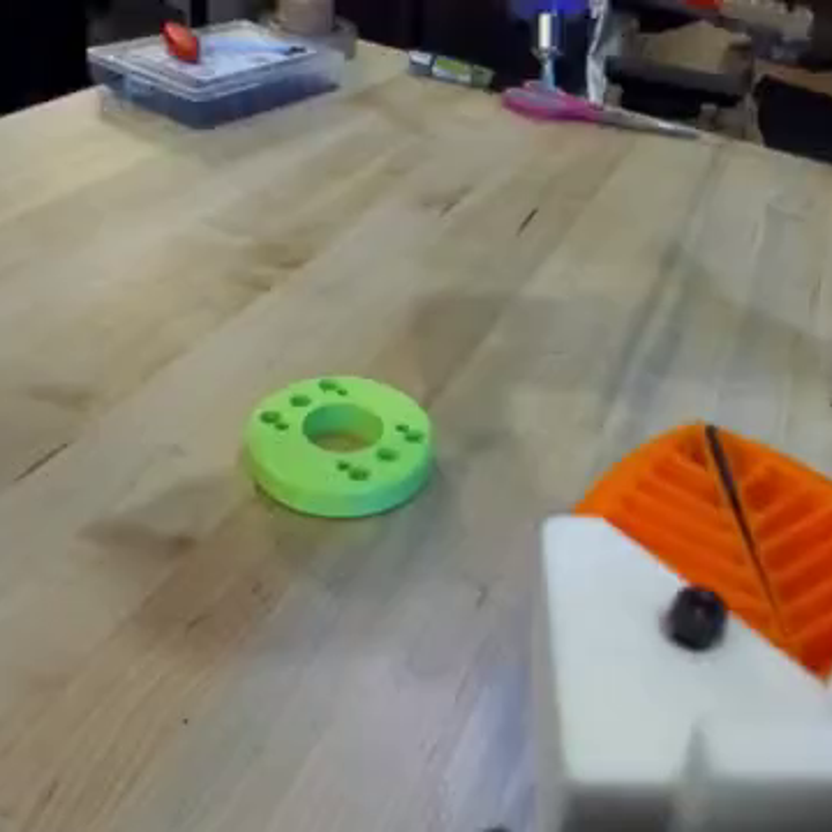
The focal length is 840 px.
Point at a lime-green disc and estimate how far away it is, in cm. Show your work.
Pixel: (338, 435)
Endpoints: (246, 447), (431, 447)
Size in the image = 431 - 246 = 185 px
Actual size ≈ 8.5 cm
Distance from the camera = focal length * actual size / size in the image = 840 * 8.5 / 185 = 38.6 cm
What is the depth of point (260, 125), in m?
0.748
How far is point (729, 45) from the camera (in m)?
1.615
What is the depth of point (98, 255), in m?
0.535
